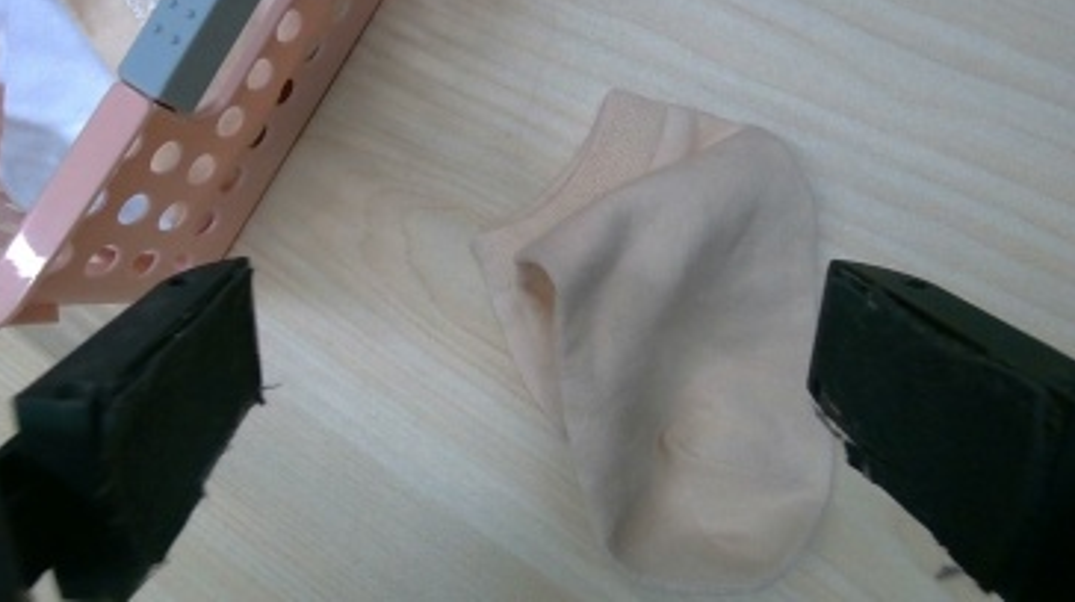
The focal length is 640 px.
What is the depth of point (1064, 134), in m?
0.168
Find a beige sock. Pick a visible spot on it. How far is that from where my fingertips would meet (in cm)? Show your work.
Where the fingertips would meet: at (528, 285), depth ~ 11.2 cm
Beige sock: at (654, 284), depth ~ 15.5 cm
Ahead = object depth - fingertip depth = 15.5 - 11.2 = 4.3 cm
Right of the fingertips ~ 3.4 cm
Down from the fingertips ~ 0.3 cm
Straight-line distance = sqrt(ahead**2 + right**2 + down**2) = sqrt(4.3**2 + 3.4**2 + 0.3**2) = 5.5 cm
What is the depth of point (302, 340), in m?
0.203
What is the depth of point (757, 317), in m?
0.175
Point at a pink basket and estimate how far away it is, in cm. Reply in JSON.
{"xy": [45, 270], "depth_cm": 12.8}
